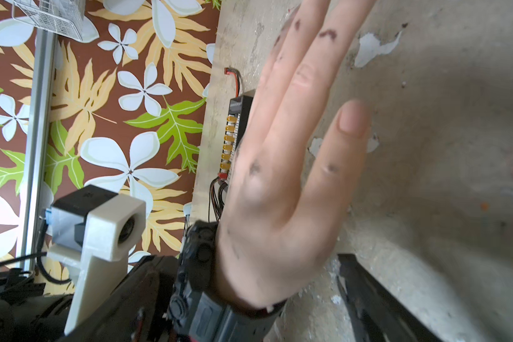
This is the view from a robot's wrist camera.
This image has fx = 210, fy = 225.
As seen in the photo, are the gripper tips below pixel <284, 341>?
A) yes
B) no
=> B) no
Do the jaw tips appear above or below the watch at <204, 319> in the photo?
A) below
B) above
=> B) above
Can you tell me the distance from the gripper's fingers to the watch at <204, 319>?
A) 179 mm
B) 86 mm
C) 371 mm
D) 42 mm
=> D) 42 mm
